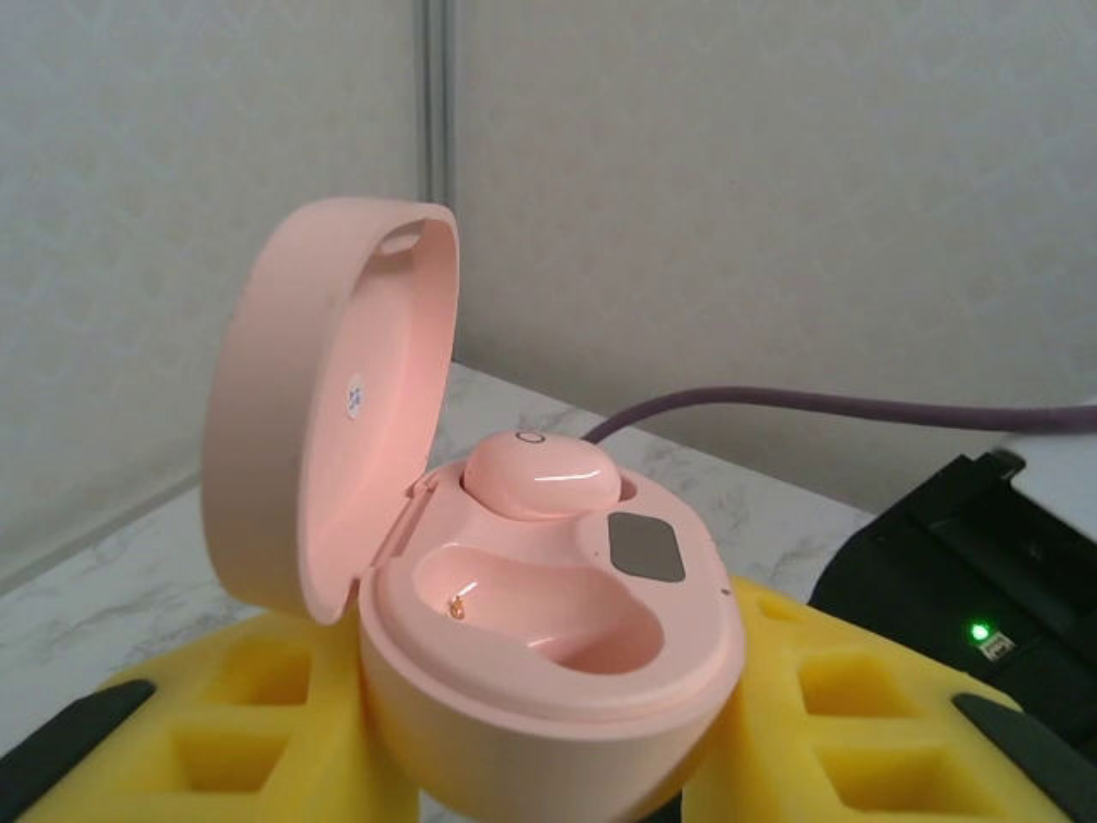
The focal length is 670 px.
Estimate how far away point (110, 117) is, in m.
0.501
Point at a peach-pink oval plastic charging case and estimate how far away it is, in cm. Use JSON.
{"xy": [545, 684], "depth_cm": 6.2}
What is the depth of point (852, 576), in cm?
19.2
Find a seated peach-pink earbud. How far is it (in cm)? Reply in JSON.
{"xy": [527, 475], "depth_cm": 9.4}
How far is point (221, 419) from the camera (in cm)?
6.2
